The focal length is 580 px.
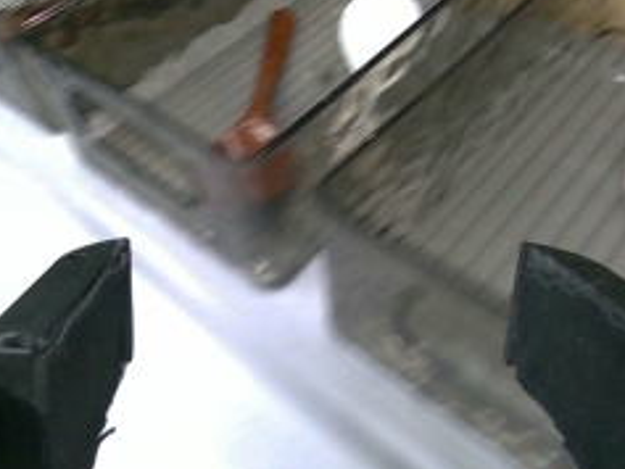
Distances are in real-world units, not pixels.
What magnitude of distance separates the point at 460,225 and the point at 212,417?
13.1cm

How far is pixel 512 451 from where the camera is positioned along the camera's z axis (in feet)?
0.615

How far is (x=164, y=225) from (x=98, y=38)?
0.399ft

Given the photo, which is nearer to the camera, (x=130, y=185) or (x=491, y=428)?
(x=491, y=428)

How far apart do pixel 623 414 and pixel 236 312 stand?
0.578ft

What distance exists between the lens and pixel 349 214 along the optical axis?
0.166 metres

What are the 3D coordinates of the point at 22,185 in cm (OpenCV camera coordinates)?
(-15.6, -2.6, 29.6)

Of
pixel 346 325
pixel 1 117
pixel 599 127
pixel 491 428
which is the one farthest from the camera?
pixel 1 117

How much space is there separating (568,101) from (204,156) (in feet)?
0.660

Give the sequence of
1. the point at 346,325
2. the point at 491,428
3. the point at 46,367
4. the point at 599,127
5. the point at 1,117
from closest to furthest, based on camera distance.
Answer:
the point at 46,367, the point at 491,428, the point at 346,325, the point at 599,127, the point at 1,117

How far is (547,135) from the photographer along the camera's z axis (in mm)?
285

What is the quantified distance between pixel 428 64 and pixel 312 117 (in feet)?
0.246

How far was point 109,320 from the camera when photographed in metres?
0.082

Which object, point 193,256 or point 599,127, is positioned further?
point 599,127

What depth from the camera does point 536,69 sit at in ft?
0.932

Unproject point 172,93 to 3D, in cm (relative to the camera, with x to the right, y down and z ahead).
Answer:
(-8.3, -8.3, 33.1)

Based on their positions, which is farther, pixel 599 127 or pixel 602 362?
pixel 599 127

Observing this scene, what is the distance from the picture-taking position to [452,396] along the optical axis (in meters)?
0.191

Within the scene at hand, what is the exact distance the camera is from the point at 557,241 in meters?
0.245

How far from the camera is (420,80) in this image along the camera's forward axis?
9.64 inches

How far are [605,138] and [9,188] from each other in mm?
301

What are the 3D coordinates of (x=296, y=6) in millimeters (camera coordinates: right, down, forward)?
(-11, -152, 382)

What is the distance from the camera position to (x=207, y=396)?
0.701 ft
